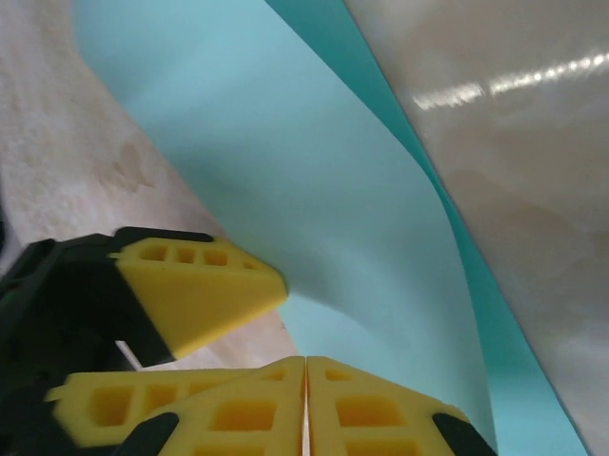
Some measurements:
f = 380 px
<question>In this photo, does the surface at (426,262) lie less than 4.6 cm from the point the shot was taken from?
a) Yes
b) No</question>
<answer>b</answer>
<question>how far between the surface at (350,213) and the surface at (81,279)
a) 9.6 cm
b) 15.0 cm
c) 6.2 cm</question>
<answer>a</answer>
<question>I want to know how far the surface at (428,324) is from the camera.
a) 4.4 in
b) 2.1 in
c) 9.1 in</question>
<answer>a</answer>
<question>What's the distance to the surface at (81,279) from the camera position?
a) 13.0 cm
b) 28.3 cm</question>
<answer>a</answer>
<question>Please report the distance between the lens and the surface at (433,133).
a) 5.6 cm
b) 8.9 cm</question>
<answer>b</answer>
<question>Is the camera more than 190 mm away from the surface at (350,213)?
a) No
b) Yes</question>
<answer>a</answer>
